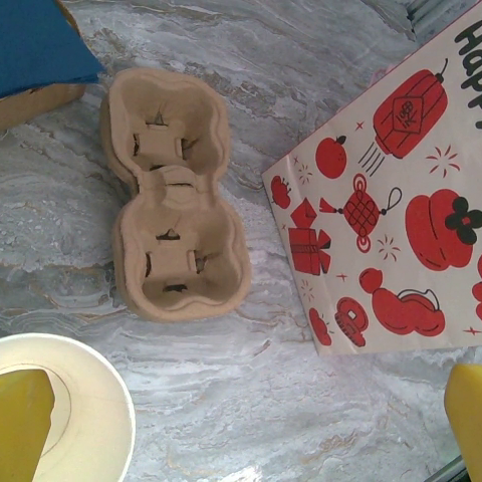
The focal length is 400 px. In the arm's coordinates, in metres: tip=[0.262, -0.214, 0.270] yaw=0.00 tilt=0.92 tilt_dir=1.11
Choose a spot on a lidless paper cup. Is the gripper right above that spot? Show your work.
Lidless paper cup: at (65, 402)
Spot straight below the gripper: (128, 386)
Gap right in the picture ≈ -0.013 m
Gap up in the picture ≈ -0.011 m
Picture right, in the arm's axes = (cos(yaw), sin(yaw)) = (cos(0.00), sin(0.00)) = (1.000, 0.000)
Picture up, in the arm's axes = (-sin(yaw), cos(yaw)) = (0.000, 1.000)
Move = gap right × picture right + gap up × picture up = -0.013 × (1.000, 0.000) + (-0.011) × (0.000, 1.000) = (-0.013, -0.011) m
Goal = tip + move = (0.262, -0.214) + (-0.013, -0.011) = (0.249, -0.225) m
Distance to move = √((-0.013)² + (-0.011)²) = 0.017 m
Lined up (within 0.02 m)? 0.017 < 0.02, so yes
